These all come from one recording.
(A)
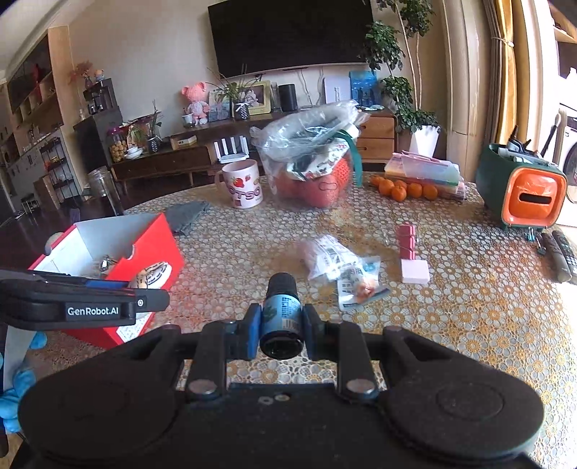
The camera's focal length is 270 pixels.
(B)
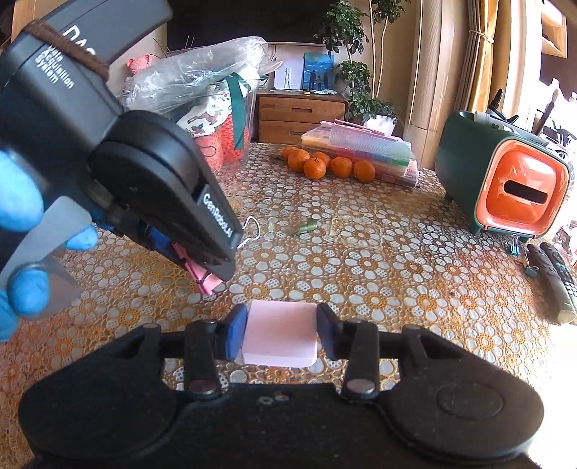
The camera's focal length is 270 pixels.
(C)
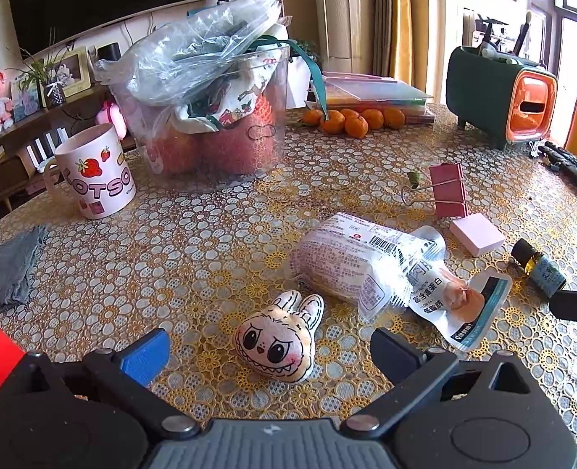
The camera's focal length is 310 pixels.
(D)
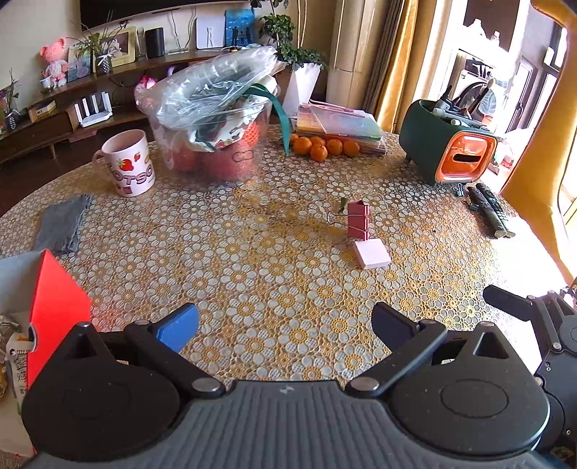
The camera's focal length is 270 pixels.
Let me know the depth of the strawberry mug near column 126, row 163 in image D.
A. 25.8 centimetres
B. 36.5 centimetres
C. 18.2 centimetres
B
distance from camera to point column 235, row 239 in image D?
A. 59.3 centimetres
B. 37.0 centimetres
B
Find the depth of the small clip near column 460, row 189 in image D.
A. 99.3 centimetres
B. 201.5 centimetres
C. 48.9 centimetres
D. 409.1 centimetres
C
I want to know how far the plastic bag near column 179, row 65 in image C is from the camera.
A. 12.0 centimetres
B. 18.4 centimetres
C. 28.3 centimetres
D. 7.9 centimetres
C
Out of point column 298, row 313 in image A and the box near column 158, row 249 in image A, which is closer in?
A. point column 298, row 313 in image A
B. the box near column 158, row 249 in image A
A
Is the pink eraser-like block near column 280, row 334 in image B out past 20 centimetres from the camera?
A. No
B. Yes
A
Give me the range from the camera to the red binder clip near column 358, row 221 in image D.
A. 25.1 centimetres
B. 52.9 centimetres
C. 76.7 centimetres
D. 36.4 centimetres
D
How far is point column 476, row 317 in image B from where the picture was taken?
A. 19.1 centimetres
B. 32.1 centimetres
A
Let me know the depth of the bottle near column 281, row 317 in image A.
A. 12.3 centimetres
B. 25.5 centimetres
A
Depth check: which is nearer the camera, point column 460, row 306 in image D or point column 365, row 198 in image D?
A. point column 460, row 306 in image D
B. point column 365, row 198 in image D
A
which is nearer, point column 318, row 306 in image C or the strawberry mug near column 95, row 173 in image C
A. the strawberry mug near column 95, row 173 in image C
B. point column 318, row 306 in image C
B
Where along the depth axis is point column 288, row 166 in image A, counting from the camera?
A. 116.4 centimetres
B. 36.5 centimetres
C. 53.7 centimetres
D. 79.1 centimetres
C
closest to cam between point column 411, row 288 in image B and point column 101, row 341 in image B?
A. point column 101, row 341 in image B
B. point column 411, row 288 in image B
A
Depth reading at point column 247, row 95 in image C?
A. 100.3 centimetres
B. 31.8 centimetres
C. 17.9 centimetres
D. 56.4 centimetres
B
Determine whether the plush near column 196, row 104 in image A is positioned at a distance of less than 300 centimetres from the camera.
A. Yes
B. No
A
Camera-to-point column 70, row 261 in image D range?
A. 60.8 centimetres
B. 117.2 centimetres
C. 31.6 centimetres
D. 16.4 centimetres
C
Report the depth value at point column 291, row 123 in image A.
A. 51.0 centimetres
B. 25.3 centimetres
A
